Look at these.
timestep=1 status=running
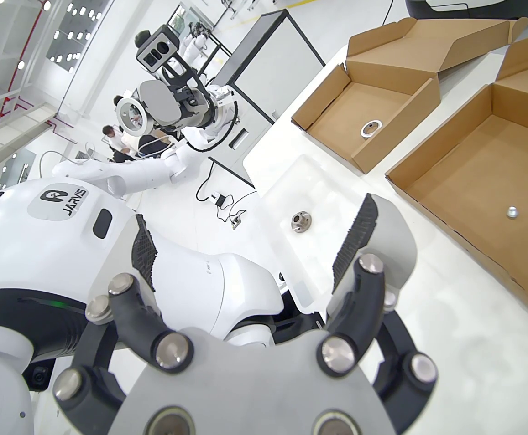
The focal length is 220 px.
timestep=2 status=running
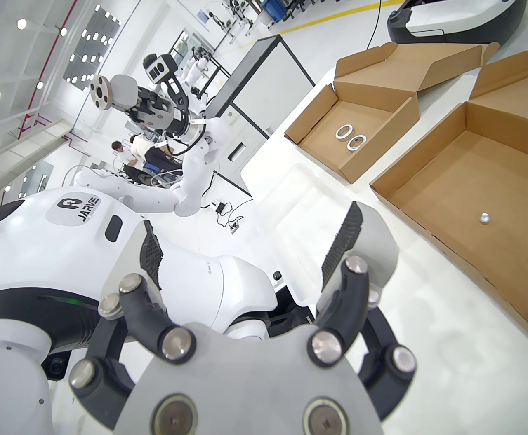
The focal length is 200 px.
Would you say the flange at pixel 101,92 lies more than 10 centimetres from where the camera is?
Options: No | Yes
Yes
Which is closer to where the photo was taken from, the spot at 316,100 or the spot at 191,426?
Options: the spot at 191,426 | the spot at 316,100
the spot at 191,426
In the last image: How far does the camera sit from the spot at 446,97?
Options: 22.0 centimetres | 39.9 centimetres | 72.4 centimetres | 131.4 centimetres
39.9 centimetres
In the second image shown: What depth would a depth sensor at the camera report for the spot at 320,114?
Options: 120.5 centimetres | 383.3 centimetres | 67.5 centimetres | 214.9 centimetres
67.5 centimetres
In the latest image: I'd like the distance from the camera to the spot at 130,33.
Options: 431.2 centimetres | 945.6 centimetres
431.2 centimetres
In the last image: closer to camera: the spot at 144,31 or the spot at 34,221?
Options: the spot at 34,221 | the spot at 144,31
the spot at 34,221
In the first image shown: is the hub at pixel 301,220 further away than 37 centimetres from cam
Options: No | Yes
Yes
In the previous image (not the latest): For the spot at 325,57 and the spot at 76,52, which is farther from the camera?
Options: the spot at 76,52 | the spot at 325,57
the spot at 76,52
